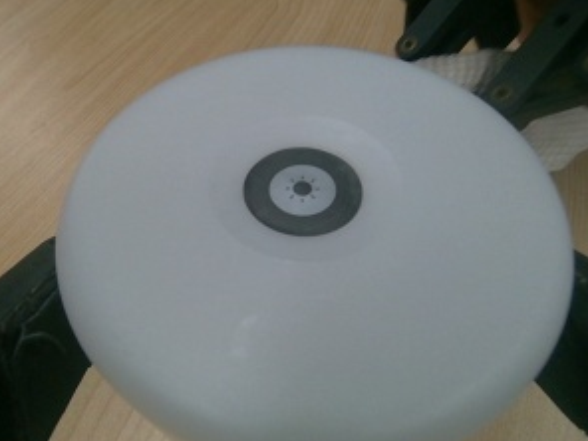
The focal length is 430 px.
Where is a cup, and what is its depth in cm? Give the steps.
Pixel: (314, 273)
Opposite edges: (58, 254), (573, 254)
Apparent size = 573 - 58 = 515 px
Actual size: about 7.7 cm
Depth = focal length * actual size / apparent size = 430 * 7.7 / 515 = 6.4 cm
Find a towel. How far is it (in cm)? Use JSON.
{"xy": [569, 134], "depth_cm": 15.9}
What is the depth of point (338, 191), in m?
0.07
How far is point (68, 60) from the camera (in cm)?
30.7
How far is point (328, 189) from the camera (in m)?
0.07
